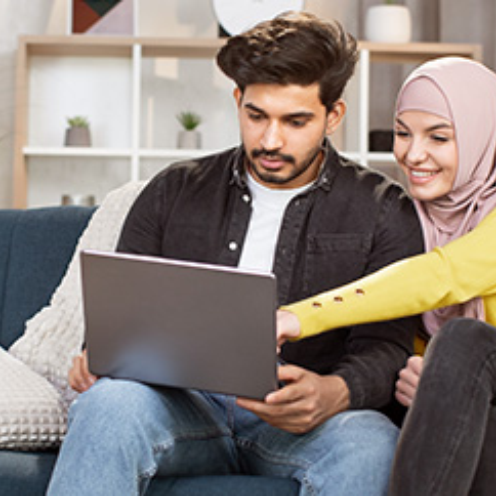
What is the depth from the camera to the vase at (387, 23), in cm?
391.6
